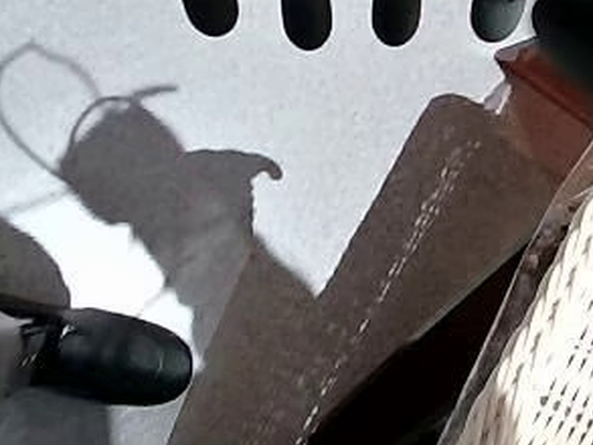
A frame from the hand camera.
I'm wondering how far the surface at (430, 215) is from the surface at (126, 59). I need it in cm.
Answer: 30
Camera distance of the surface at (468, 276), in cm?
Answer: 56
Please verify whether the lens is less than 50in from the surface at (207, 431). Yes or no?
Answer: yes
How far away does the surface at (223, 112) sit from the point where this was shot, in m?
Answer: 0.56
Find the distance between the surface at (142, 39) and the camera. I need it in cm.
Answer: 56
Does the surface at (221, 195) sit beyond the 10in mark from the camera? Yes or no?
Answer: yes
